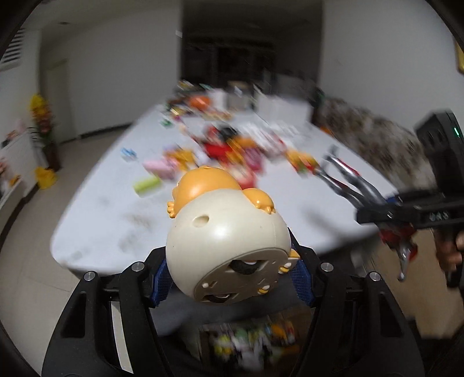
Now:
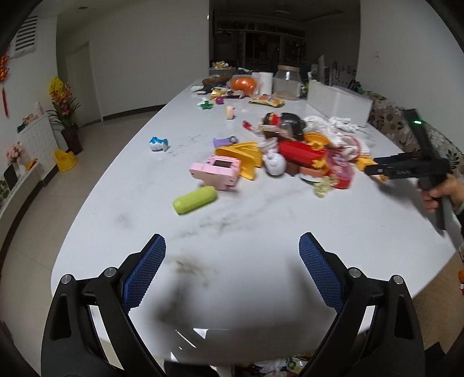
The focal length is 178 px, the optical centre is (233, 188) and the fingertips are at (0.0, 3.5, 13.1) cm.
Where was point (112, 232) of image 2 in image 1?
[98, 210]
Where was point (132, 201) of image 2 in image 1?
[111, 191]
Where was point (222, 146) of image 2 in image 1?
[168, 152]
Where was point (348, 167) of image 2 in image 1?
[261, 161]
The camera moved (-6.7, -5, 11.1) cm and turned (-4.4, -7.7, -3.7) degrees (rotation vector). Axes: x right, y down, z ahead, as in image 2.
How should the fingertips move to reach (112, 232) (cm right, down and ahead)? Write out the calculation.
In image 1: (98, 210)
Lens distortion: too large to triangulate
Depth by eye ≈ 17.0 cm
Right of the camera ≈ -14.2 cm
Down from the camera ≈ 5.3 cm
Offset = (right, down, depth) − fingertips = (-14.2, 5.3, 17.0) − (0.0, 3.5, 13.1) = (-14.2, 1.8, 3.9) cm
Would closing now pinch that exact spot? no
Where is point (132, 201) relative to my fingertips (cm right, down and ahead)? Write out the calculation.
In image 1: (111, 191)
Lens distortion: too large to triangulate
Depth by eye ≈ 20.9 cm
Right of the camera ≈ -13.4 cm
Down from the camera ≈ 1.8 cm
Offset = (right, down, depth) − fingertips = (-13.4, 1.8, 20.9) − (0.0, 3.5, 13.1) = (-13.4, -1.7, 7.8) cm
Would closing now pinch that exact spot? no
